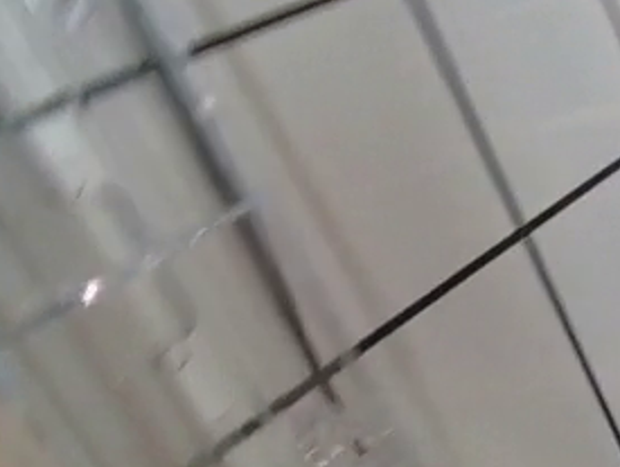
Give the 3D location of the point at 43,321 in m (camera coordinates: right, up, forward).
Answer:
(-0.065, -0.022, 0.224)

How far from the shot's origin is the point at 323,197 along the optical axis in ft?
0.898

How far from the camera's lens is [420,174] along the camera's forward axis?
295 mm

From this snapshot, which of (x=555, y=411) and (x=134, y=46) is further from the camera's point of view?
(x=555, y=411)

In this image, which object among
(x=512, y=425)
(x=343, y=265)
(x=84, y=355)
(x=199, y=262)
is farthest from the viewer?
(x=512, y=425)

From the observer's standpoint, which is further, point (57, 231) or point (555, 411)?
point (555, 411)

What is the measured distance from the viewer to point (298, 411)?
25.5cm

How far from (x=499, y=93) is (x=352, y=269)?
94mm

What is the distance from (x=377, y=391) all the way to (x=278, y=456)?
0.039 metres

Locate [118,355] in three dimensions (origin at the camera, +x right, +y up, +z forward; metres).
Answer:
(-0.049, -0.032, 0.231)

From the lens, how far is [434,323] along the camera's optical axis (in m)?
0.287

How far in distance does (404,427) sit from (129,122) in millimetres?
122

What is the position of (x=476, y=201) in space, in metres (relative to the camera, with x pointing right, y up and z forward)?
(0.058, 0.011, 0.306)

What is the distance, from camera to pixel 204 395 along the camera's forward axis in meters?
0.241

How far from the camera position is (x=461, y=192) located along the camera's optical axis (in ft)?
0.993

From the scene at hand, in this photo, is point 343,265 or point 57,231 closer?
point 57,231

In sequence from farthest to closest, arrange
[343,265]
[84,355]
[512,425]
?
[512,425] > [343,265] > [84,355]

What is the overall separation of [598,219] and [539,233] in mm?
33

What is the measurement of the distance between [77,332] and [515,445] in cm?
15.2

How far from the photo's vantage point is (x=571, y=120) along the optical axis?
33.9cm

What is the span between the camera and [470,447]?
0.935 feet

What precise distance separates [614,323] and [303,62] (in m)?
0.155

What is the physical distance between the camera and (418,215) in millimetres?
292
